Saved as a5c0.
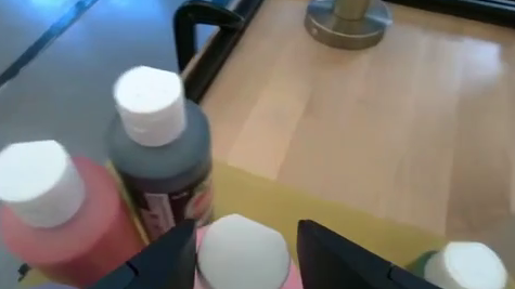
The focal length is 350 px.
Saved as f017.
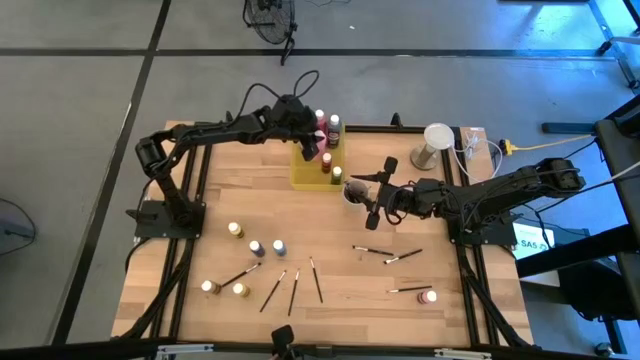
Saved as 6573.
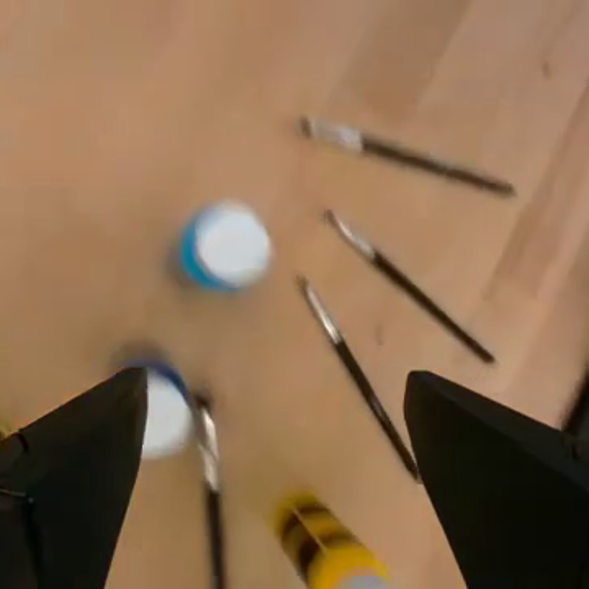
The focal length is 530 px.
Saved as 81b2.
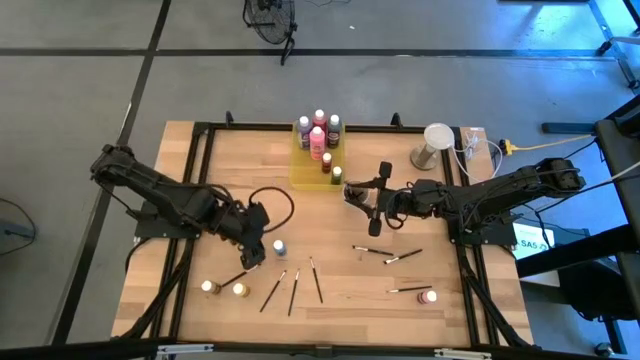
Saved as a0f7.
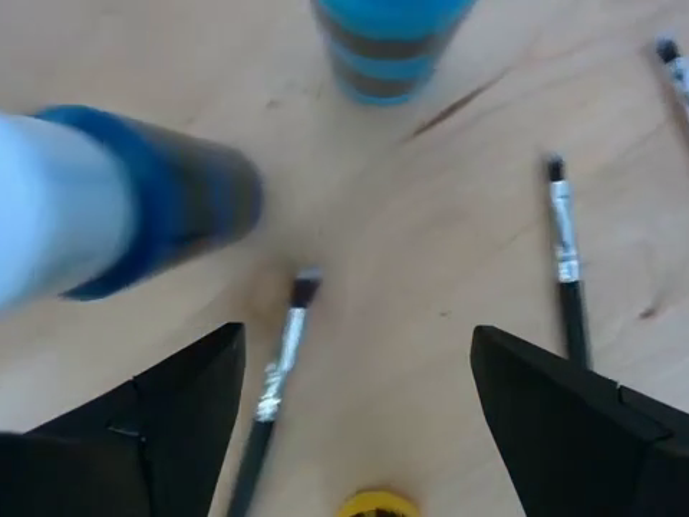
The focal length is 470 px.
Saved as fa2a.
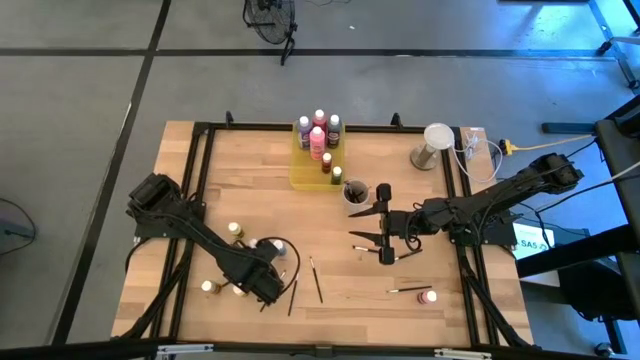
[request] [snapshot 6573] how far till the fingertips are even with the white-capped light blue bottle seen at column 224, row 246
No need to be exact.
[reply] 0.09 m
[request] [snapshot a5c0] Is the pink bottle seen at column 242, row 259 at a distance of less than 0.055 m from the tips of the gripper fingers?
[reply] Yes
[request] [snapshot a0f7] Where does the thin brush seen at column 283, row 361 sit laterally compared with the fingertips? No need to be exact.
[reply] 0.02 m to the left
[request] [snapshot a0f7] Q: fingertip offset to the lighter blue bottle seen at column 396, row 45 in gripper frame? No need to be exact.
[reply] 0.00 m to the right / 0.06 m up / 0.01 m back
